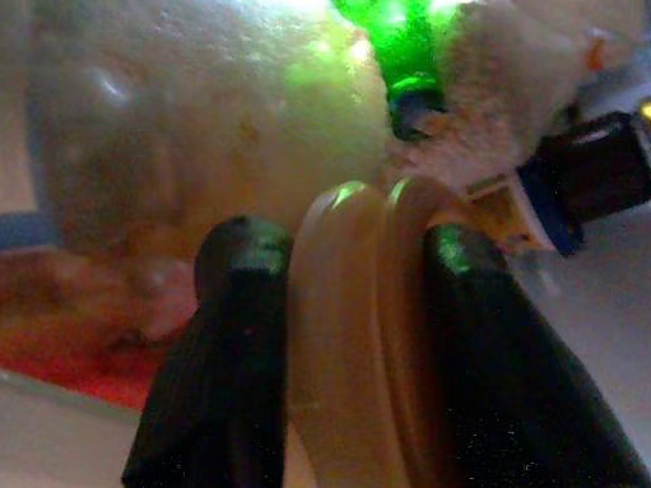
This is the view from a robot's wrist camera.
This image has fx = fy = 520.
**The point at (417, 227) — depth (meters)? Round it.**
Close to 0.09 meters.

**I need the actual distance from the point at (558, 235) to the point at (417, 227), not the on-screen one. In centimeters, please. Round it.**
Approximately 28 centimeters.

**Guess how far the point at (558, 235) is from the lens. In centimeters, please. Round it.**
I'd say 33 centimeters.

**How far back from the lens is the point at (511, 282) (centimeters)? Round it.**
I'd estimate 8 centimeters.

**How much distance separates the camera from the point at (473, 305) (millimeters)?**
Around 69 millimeters.

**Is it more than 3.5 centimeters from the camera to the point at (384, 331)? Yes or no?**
Yes

